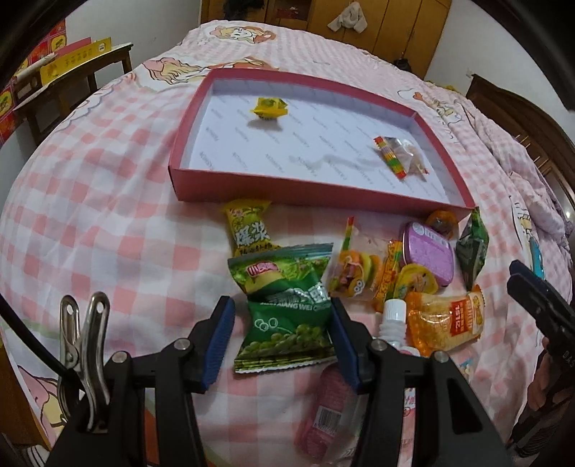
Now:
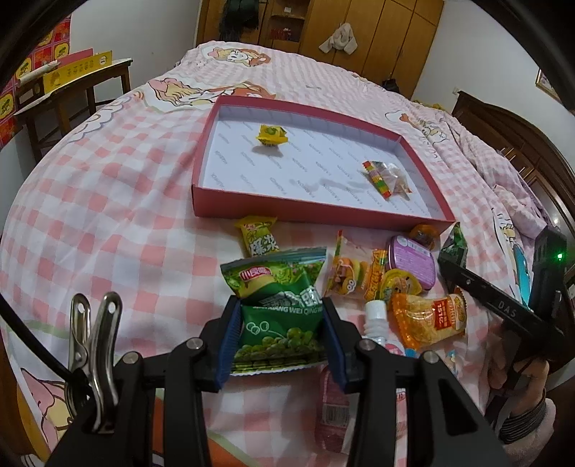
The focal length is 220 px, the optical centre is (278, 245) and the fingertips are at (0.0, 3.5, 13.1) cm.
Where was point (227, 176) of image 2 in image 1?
[217, 154]
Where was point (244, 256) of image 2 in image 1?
[231, 247]
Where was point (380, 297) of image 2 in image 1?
[395, 297]
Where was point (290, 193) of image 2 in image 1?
[289, 172]
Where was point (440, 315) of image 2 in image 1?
[457, 318]
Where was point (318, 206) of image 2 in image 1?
[321, 187]
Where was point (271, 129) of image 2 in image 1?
[269, 100]
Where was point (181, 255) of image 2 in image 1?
[162, 247]
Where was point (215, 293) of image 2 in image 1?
[197, 290]
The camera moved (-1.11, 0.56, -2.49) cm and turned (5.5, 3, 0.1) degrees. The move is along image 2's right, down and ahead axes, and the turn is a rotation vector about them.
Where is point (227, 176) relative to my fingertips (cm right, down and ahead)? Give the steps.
Match in image 1: (217, 154)
Lens distortion: too large to triangulate
Depth ≈ 18.9 cm
Right of the camera ≈ -4.6 cm
Down from the camera ≈ -6.3 cm
From the fingertips = (right, down, depth) - fingertips = (-4.6, -6.3, 18.9) - (0.0, 3.5, 13.1) = (-4.6, -9.8, 5.8) cm
Would closing now pinch that exact spot? no
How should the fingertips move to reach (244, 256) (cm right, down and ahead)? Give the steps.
Match in image 1: (231, 247)
Lens distortion: small
Without the rotation = (231, 247) rotated by (-5.5, -3, -0.1) degrees = (219, 268)
Parallax in x = 219 - 244 = -25 px
Pixels from centre = 219 - 278 = -59 px
Depth = (focal length · move right - pixels from centre · move ahead) / parallax = (220 · (-1.11) - (-59) · (-2.49)) / (-25) = (-244.2 - 146.91) / (-25) = -391.11 / (-25) = 15.6 cm
Right of the camera = (x - centre x) · depth / focal length = (244 - 278) · 15.6 / 220 = -2.4 cm
Down from the camera = (y - centre y) · depth / focal length = (256 - 245) · 15.6 / 220 = 0.8 cm
From the fingertips = (right, down, depth) - fingertips = (-2.4, 0.8, 15.6) - (0.0, 3.5, 13.1) = (-2.4, -2.7, 2.5) cm
Would closing now pinch that exact spot? no
